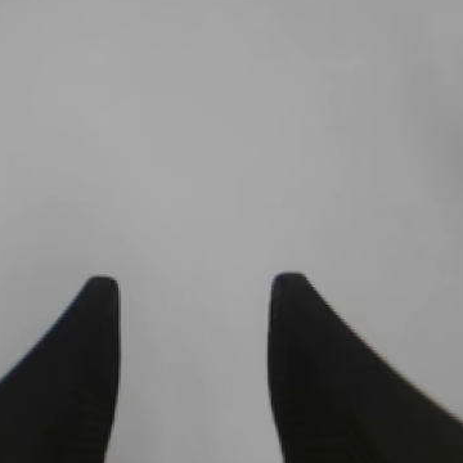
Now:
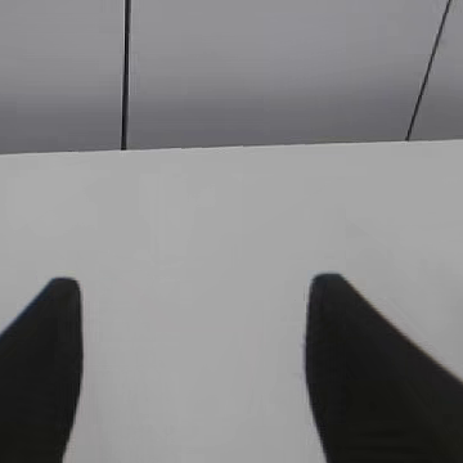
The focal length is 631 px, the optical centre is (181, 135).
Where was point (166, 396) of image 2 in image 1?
[214, 148]
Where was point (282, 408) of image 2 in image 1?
[314, 154]
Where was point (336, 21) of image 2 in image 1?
out of view
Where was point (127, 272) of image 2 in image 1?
[178, 60]
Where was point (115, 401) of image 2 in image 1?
[171, 152]
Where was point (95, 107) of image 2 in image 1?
out of view
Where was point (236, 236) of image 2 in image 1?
[276, 29]
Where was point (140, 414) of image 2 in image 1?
[193, 160]
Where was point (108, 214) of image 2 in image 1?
[158, 15]
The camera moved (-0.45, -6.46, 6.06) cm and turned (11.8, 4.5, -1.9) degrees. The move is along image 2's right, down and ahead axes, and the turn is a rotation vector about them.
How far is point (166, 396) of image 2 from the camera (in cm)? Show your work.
Match in image 1: (214, 148)
Lens distortion: small
Corrected for the turn = (214, 148) rotated by (-11.8, -4.5, 1.9) degrees = (162, 281)
Shift in y = 281 − 396 = -115 px
Pixels from centre = 281 − 135 = 146 px
Depth = (focal length × move down − pixels from centre × move ahead) / shift = (631 × (-6.46) − 146 × 6.06) / (-115) = (-4076.26 − 884.76) / (-115) = -4961.02 / (-115) = 43.1 cm
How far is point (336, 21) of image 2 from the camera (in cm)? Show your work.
Match in image 1: out of view, so can't triangulate
Depth by eye ≈ 69.5 cm
